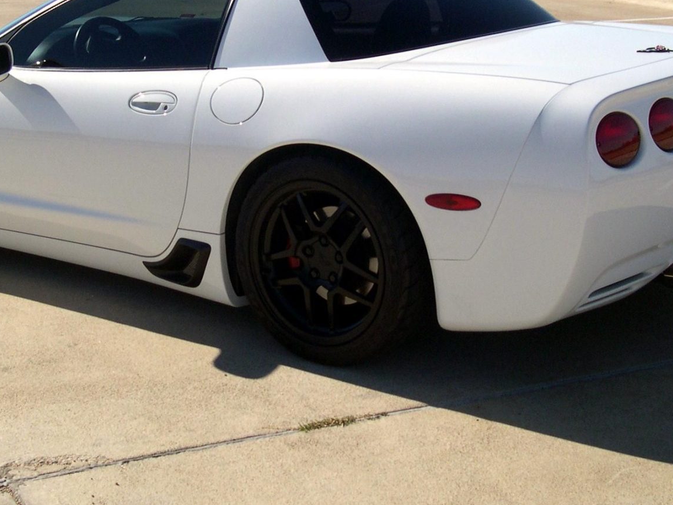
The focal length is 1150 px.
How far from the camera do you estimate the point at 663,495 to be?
3061 millimetres

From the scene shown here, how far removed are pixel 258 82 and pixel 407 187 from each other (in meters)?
0.70

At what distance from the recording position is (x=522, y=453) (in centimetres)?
327

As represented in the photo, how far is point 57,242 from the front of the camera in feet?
14.1

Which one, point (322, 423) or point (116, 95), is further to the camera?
point (116, 95)

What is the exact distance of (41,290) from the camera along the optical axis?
4.51 m

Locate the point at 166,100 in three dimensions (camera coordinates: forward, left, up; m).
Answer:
(3.93, 0.59, 0.52)

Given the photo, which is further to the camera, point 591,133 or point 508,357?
point 508,357

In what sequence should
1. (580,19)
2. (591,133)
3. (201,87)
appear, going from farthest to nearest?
(580,19)
(201,87)
(591,133)

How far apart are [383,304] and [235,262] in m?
0.61

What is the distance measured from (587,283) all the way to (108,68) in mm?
1939

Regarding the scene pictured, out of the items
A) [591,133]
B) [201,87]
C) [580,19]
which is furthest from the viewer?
[580,19]

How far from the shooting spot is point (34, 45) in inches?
175

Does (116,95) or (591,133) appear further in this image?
(116,95)

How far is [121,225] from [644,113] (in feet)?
5.99

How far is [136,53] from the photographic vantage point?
13.7ft

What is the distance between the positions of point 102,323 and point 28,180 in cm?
62

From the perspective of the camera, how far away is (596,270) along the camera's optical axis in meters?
3.32

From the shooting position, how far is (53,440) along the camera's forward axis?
3.32m

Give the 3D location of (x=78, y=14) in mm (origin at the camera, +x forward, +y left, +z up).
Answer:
(4394, 1002, 922)

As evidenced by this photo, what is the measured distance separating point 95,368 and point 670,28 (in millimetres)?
2518

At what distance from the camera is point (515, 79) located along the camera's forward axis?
11.1ft

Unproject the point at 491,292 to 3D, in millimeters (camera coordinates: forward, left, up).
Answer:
(3395, -450, -115)
